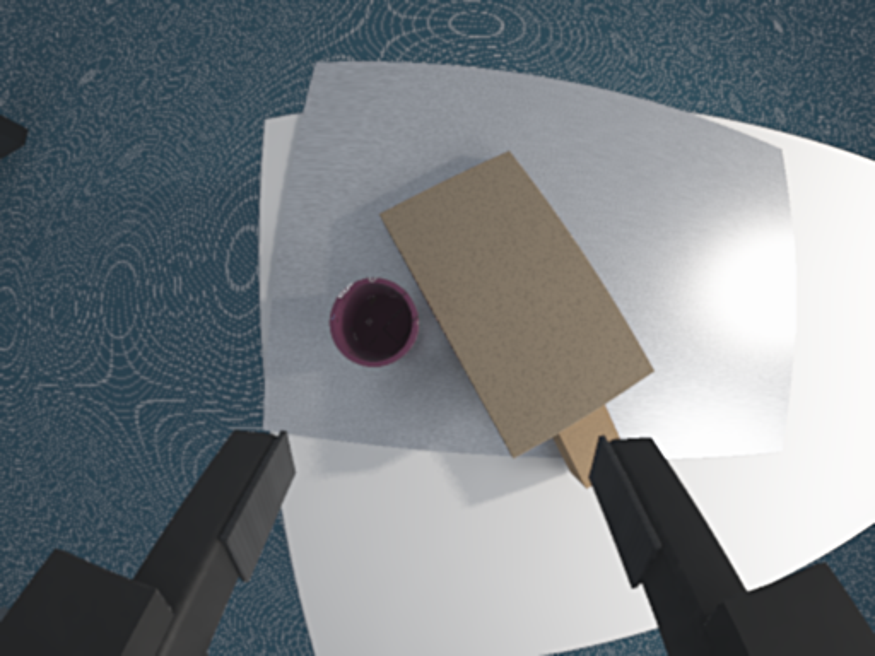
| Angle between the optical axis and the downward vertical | 1 deg |
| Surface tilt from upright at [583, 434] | 90 deg |
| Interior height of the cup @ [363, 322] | 5.2 cm |
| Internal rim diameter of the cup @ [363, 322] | 5.1 cm |
